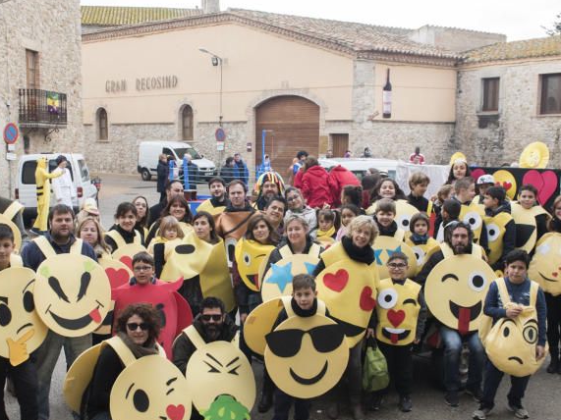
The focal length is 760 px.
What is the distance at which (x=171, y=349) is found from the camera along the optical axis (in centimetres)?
627

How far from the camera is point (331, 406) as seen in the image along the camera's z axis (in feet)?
22.0

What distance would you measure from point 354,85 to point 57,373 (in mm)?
23767

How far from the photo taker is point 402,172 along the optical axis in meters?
16.2

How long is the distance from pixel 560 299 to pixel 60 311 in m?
5.01

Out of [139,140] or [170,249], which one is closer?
[170,249]

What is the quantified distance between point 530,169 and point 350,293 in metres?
5.12

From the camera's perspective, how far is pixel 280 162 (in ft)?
110

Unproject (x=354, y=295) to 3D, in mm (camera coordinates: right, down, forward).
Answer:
(623, 727, 6395)

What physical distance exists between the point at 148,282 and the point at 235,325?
0.81 meters

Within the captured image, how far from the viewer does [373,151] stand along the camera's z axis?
30.7 m

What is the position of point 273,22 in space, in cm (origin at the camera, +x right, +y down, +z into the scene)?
(-29, -800, 3311)

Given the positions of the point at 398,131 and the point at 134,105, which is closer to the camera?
the point at 398,131

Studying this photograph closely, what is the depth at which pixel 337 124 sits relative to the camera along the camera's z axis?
31.0m

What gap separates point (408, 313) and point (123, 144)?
1438 inches

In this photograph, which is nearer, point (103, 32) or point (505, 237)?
point (505, 237)

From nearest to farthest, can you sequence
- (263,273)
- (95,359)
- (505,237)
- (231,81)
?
1. (95,359)
2. (263,273)
3. (505,237)
4. (231,81)

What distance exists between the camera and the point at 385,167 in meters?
16.2

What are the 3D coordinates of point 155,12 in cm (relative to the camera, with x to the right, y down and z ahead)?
(-864, -1367, 5396)

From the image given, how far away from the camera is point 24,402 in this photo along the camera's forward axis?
5.71m

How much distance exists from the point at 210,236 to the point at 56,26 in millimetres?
20570

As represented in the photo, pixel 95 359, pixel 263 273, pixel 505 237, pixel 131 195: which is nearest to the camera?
pixel 95 359

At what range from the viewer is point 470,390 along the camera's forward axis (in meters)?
7.05
